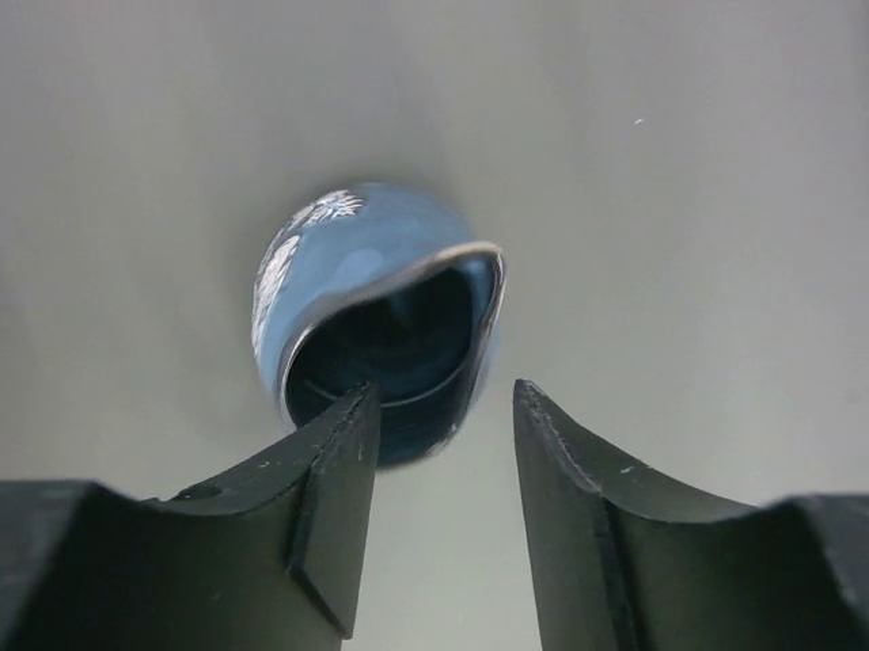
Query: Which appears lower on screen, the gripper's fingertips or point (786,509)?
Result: Point (786,509)
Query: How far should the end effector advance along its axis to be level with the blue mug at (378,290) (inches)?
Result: 0.9 inches
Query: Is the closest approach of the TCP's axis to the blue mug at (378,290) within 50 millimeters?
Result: Yes
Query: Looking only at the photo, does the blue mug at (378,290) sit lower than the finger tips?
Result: No
